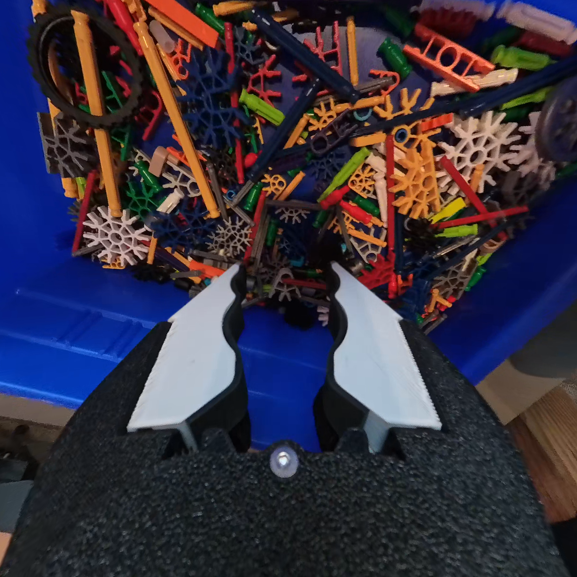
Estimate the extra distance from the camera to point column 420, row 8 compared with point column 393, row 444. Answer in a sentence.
Depth difference is 5 cm.

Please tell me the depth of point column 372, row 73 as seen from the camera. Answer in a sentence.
I'd say 12 cm.

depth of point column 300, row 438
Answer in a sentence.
That's 13 cm.

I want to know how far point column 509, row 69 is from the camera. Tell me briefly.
12 cm from the camera.

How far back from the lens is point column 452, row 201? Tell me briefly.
Looks like 15 cm.

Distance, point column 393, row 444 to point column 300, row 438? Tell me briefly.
Just about 9 cm.

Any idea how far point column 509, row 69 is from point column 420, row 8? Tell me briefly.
Roughly 5 cm.

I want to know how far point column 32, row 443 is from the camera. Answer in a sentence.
Its depth is about 187 cm.

